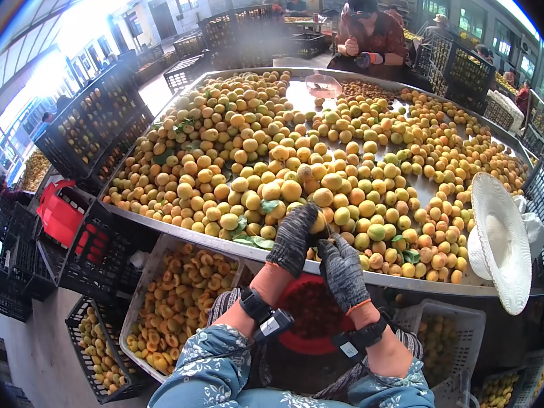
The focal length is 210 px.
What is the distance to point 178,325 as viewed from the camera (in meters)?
0.560

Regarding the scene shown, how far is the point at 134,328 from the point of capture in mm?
553

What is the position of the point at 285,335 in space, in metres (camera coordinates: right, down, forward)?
(0.043, 0.437, 0.601)

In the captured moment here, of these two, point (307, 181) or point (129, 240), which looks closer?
point (307, 181)

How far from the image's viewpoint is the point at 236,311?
301 mm

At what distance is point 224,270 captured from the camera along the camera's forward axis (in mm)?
651

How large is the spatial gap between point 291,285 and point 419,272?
19.57 inches

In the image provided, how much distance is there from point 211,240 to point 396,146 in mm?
705

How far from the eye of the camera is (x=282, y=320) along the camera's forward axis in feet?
0.936

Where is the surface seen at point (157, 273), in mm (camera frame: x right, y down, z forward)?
(-437, 256, 676)

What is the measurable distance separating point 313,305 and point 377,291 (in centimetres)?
29.3

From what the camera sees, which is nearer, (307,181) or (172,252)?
(307,181)

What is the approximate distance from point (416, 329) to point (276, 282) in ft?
1.628

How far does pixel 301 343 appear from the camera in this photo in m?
0.594

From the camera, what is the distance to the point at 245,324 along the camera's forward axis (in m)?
0.291

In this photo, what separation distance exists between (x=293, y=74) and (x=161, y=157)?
0.847m

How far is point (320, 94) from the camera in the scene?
2.814ft

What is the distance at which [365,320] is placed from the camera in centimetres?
26.2

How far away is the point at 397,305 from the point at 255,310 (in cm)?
73.5

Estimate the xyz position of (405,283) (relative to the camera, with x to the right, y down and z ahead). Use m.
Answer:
(0.284, 0.164, 0.355)
